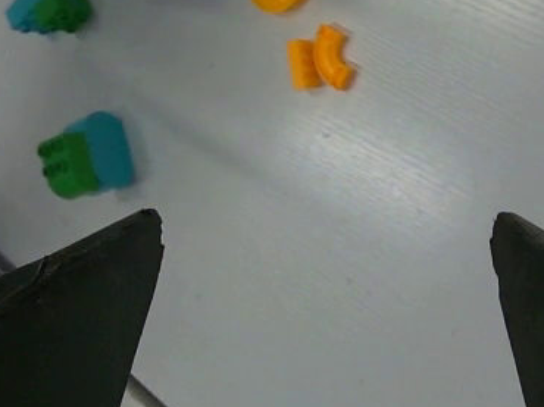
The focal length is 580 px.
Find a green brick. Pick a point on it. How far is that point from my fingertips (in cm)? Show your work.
Where the fingertips would meet: pixel (324, 224), depth ≈ 14.9 cm
Green brick: pixel (63, 155), depth ≈ 42.7 cm
Ahead = object depth - fingertip depth = 42.7 - 14.9 = 27.8 cm
Right of the fingertips ≈ -20.4 cm
Down from the fingertips ≈ -1.7 cm
Total distance = √(ahead² + right² + down²) = √(27.8² + (-20.4)² + (-1.7)²) = 34.5 cm
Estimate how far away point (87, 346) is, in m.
0.109
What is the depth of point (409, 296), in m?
0.364
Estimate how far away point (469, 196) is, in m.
0.339
